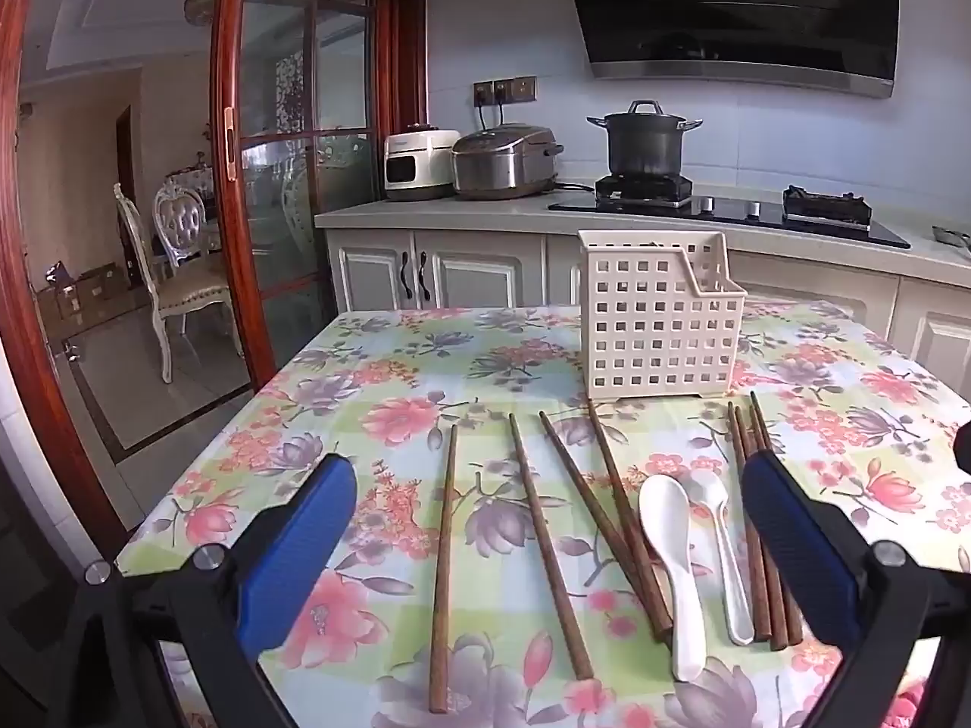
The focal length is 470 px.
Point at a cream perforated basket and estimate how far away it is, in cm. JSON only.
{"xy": [663, 301], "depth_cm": 39.7}
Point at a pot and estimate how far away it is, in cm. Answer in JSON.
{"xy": [642, 141], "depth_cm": 104.7}
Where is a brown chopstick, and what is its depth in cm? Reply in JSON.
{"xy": [579, 657], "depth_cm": 19.3}
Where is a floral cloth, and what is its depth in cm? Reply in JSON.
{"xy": [861, 424], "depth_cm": 37.2}
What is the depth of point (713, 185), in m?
1.34
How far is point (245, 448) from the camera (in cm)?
35.4
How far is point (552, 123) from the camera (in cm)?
149.1
